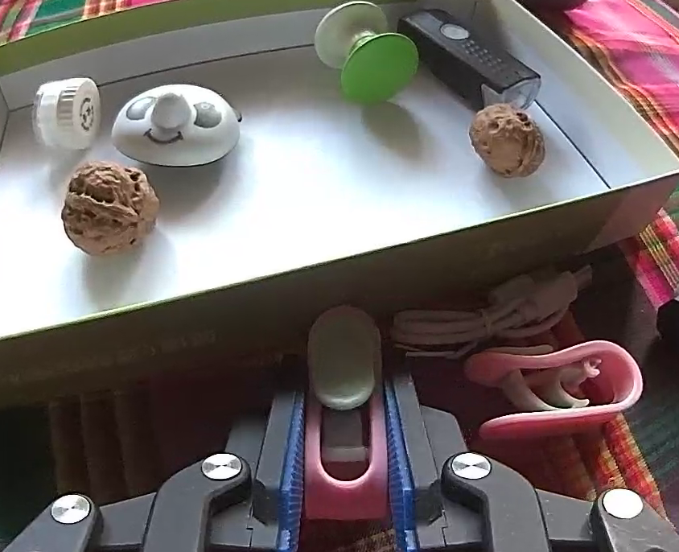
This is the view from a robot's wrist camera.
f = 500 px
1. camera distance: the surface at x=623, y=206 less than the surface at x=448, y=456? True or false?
false
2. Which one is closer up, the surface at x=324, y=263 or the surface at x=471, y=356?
The surface at x=324, y=263 is closer to the camera.
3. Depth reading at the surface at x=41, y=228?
I'd say 15 centimetres.
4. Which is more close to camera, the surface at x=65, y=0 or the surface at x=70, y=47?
Looks like the surface at x=70, y=47.
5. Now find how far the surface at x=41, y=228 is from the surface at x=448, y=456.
Straight line: 14 centimetres.
